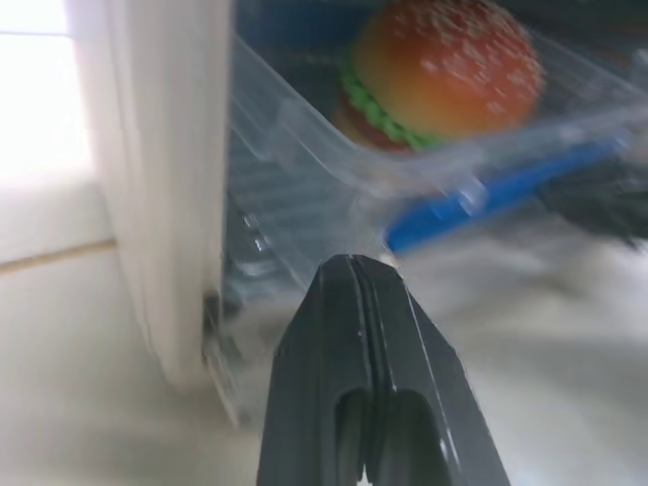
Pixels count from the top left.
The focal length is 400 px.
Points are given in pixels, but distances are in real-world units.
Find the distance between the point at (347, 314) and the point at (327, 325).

0.4 centimeters.

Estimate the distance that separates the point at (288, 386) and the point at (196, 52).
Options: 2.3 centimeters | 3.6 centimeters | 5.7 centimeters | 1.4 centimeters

5.7 centimeters

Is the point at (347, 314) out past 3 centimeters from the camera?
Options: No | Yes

Yes

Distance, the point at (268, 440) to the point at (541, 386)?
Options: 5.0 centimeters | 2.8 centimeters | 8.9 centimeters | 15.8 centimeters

15.8 centimeters

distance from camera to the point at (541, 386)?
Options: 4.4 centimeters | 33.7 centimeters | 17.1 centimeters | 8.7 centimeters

17.1 centimeters

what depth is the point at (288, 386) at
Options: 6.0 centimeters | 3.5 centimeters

6.0 centimeters

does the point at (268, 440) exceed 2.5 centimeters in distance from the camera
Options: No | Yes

Yes

